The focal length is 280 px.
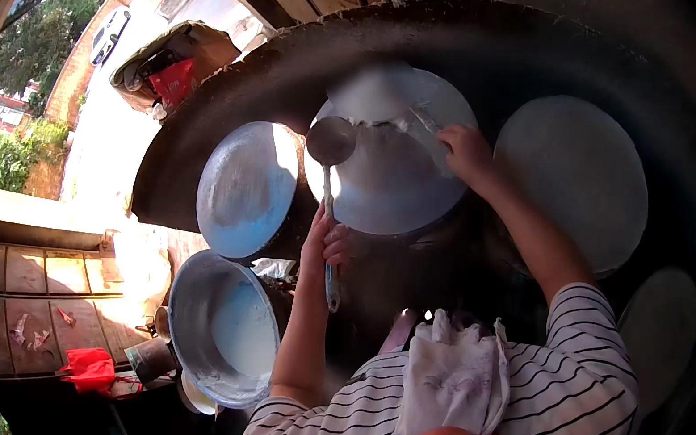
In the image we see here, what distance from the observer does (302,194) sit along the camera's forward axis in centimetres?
60.8

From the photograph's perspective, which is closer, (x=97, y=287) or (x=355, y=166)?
(x=355, y=166)

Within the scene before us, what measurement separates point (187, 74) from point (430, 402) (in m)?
1.759

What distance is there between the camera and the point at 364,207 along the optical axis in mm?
536

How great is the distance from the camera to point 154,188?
2.733ft

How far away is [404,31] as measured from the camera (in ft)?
1.770

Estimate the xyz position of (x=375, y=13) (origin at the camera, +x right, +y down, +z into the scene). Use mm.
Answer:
(64, -459, 491)

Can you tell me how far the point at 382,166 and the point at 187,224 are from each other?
0.860 metres

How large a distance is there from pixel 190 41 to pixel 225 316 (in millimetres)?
1606

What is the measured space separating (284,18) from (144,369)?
260.8 cm

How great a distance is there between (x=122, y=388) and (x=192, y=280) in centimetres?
132.8

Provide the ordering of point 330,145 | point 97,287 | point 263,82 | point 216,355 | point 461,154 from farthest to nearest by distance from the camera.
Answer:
point 97,287
point 216,355
point 263,82
point 330,145
point 461,154

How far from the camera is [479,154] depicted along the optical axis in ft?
1.311

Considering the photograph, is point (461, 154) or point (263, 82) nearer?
point (461, 154)

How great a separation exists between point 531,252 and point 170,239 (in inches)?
100.37

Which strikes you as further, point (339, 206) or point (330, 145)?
point (339, 206)

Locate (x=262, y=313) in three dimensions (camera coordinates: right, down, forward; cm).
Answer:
(-30.9, 34.4, 91.1)

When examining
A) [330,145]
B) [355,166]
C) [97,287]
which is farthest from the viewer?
[97,287]

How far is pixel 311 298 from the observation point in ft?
1.342

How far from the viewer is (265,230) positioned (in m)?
0.629

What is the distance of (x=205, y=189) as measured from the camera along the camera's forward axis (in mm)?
737

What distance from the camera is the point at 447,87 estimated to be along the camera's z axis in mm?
501

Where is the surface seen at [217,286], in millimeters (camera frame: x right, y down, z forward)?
(-514, 269, 967)
